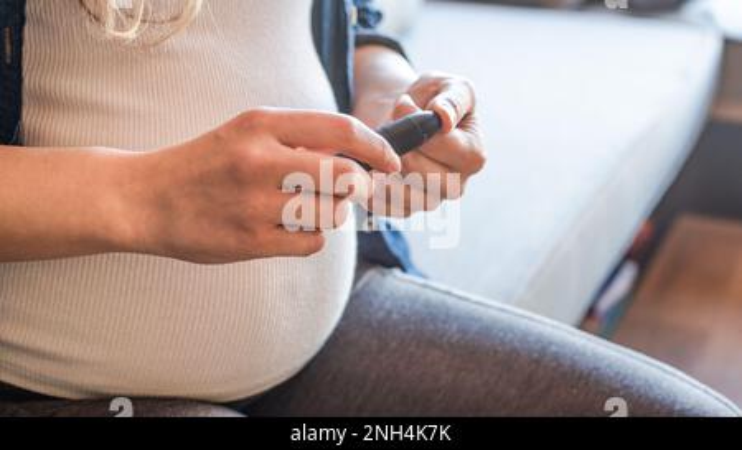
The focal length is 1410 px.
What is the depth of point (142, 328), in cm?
85.9
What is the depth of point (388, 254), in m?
1.079
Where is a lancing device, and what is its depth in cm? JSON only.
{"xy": [409, 132], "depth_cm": 83.6}
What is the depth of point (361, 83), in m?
1.063
